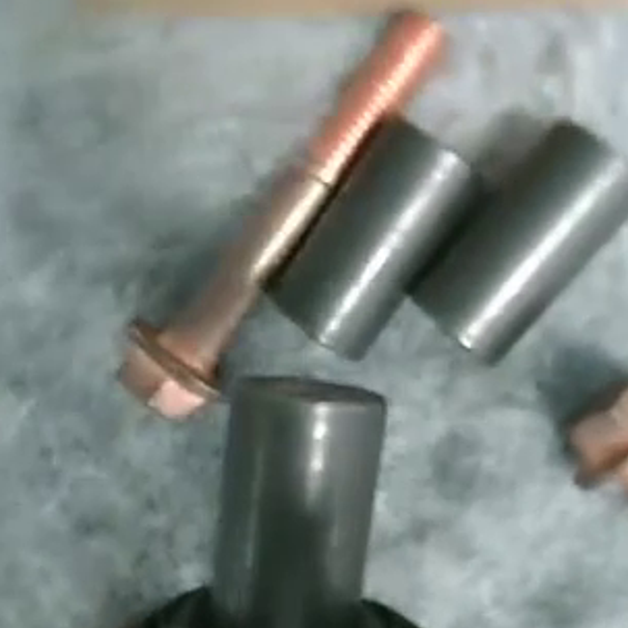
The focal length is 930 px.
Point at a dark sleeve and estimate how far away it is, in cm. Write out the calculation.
Location: (295, 521)
Edge pixels: (219, 528), (365, 544)
Span in pixels = √((365 − 219)² + (544 − 528)²) = 147 px
Real span ≈ 1.9 cm
Distance from the camera = focal length × real span ÷ span in pixels = 930 × 1.9 ÷ 147 = 12.0 cm
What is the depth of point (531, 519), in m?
0.151
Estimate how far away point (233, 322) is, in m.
0.153
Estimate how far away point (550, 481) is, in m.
0.150
